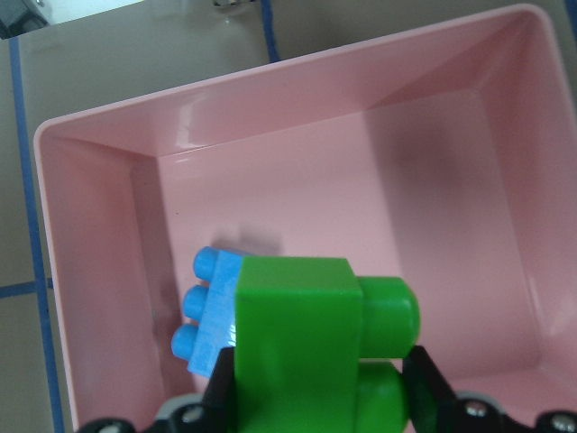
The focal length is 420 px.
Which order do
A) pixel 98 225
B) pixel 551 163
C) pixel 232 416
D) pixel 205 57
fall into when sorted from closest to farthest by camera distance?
pixel 232 416
pixel 551 163
pixel 98 225
pixel 205 57

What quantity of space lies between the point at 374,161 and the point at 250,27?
158mm

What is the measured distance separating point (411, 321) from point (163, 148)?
10.47 inches

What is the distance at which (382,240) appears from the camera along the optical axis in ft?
1.095

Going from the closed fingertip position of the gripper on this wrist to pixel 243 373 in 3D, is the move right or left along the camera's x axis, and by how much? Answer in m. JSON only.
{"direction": "left", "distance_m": 0.026}

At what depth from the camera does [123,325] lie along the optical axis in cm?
31.5

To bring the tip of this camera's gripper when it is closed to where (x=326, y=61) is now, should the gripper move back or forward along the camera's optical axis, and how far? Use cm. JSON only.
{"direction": "forward", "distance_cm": 8.4}

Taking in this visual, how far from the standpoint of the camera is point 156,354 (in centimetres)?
35.1

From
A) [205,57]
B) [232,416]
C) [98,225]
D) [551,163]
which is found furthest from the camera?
[205,57]

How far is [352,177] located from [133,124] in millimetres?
169

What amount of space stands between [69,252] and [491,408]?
26.1 centimetres

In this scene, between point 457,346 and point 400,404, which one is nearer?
point 400,404

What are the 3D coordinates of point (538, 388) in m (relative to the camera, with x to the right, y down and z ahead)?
(0.166, 0.118, 0.281)

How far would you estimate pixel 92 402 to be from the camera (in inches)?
10.56

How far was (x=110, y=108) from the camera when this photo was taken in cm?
25.3

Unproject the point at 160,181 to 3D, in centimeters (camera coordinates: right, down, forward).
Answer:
(-11.5, -2.8, 36.0)

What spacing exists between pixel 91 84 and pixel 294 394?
35.3 centimetres

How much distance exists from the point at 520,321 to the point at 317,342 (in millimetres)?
253

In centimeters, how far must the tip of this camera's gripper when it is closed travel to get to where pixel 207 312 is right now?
17.6

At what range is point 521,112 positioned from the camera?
27.5 centimetres

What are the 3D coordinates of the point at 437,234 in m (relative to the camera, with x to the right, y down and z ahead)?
(0.113, 0.016, 0.328)

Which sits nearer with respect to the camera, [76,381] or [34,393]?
[76,381]

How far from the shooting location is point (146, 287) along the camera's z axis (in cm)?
35.7

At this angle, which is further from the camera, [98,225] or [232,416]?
[98,225]

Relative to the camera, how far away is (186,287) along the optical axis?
353 mm

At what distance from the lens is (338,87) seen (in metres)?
0.286

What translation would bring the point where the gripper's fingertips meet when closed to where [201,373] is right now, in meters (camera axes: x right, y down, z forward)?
(-0.081, 0.061, 0.155)
